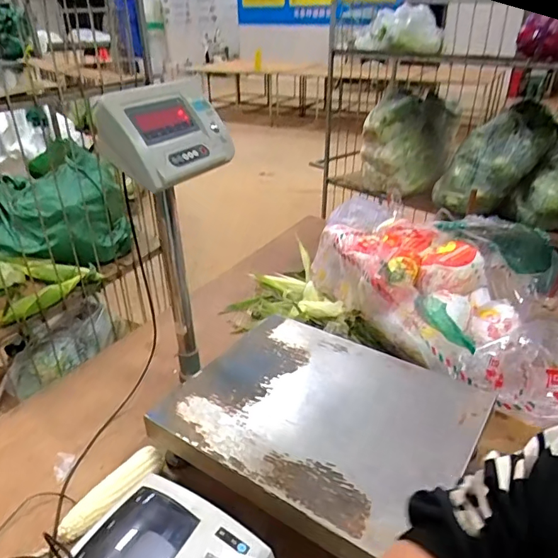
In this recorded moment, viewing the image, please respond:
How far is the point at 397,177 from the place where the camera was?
223.4 cm

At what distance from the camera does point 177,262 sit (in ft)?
2.962

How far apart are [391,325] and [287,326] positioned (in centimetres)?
23.7

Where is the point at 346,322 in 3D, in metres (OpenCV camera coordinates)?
(0.157, 0.100, 1.095)

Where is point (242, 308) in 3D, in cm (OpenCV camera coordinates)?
(-9.9, 8.0, 128.9)

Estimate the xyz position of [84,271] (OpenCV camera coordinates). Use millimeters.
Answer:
(-633, -24, 1535)

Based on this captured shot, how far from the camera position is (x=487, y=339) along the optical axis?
106.0 centimetres

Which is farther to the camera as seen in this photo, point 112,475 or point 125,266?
point 125,266

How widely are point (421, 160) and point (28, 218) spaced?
1.691 meters

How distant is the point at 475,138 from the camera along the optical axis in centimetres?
194.0

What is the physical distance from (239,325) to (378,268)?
0.391 metres

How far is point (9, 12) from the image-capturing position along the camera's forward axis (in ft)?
7.233

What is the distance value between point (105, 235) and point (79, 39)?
0.754 meters

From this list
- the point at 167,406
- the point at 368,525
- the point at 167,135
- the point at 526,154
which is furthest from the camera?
the point at 526,154

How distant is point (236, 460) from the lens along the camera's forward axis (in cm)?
72.2

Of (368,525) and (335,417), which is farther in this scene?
(335,417)

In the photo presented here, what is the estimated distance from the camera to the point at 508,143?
1.969 m

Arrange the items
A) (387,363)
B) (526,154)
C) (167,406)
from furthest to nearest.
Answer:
(526,154) → (387,363) → (167,406)

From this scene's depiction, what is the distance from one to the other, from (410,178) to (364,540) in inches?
78.97

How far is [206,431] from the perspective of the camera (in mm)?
768

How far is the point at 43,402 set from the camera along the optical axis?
0.956m

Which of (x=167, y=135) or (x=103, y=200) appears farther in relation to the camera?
(x=103, y=200)

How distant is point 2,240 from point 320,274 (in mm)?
1104
